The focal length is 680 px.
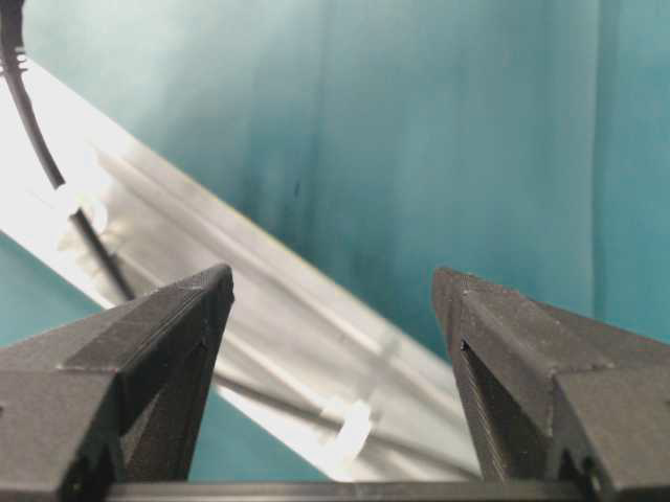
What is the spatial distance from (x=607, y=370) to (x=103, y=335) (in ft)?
0.241

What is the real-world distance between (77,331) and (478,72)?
0.262 metres

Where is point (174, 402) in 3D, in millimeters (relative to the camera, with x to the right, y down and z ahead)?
(-29, 26, 127)

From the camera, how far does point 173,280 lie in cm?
26.8

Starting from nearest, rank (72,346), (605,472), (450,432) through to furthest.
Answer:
(605,472), (72,346), (450,432)

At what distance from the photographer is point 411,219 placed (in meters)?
0.307

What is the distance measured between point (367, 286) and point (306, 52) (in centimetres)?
11.4

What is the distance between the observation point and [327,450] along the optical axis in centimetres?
25.4

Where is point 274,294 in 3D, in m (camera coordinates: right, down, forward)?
(-0.023, 0.013, 0.271)

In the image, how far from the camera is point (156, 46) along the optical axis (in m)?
0.313

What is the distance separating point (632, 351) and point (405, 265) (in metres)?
0.207

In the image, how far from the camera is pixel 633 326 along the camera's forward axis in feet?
1.002

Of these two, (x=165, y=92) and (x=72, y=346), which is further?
(x=165, y=92)

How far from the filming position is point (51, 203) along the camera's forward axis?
0.273m

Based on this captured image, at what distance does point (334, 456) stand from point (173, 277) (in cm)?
9.3

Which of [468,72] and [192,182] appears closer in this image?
[192,182]

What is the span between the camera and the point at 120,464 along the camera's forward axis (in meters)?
0.095

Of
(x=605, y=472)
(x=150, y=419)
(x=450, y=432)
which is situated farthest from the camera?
(x=450, y=432)

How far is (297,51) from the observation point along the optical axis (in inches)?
12.52

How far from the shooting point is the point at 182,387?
0.129 metres

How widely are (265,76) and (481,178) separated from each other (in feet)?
0.361

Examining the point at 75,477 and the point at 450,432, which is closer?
the point at 75,477

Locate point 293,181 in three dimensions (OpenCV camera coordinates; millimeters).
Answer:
(-17, -36, 306)
